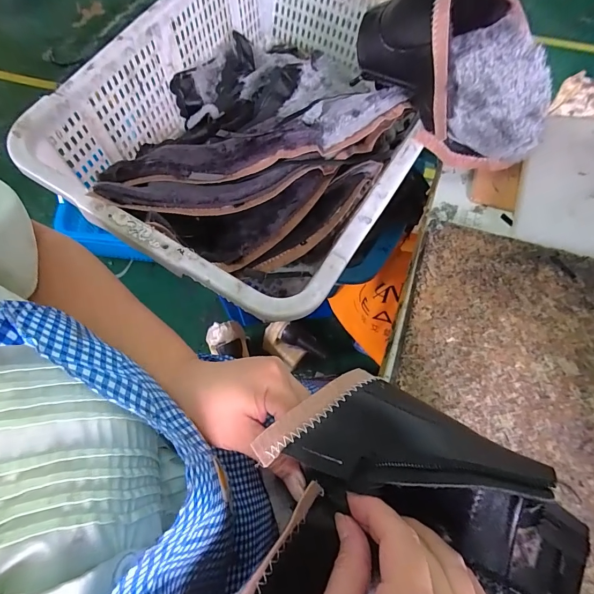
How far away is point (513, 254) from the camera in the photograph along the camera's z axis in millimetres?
417

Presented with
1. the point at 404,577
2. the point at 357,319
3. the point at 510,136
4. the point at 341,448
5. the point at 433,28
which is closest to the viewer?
the point at 404,577

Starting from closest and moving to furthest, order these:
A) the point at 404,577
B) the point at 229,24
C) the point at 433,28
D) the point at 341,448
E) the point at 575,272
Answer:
the point at 404,577 → the point at 341,448 → the point at 433,28 → the point at 575,272 → the point at 229,24

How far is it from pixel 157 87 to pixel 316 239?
33.7 cm

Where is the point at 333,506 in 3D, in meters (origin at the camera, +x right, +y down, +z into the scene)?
(0.020, 0.127, 0.225)

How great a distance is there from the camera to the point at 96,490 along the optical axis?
0.521 feet

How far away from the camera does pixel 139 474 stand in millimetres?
183

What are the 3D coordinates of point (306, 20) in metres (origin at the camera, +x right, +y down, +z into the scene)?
(0.013, -0.492, 0.647)

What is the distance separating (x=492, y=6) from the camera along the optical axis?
1.468 ft

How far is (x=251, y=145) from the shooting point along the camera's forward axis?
0.477 metres

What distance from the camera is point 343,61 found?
26.32 inches

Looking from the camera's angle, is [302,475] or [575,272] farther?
[575,272]

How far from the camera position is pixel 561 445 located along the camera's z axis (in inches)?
13.07

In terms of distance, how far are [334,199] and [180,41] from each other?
337mm

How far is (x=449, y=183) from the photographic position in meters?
0.499

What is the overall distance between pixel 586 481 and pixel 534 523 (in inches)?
2.35

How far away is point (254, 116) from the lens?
0.529m

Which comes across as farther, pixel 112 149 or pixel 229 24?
pixel 229 24

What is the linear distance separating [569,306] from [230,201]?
375mm

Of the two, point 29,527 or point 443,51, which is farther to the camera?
point 443,51

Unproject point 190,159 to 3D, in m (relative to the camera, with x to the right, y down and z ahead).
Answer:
(-0.142, -0.180, 0.461)

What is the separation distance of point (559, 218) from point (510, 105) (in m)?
0.149

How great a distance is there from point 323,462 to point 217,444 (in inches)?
2.74
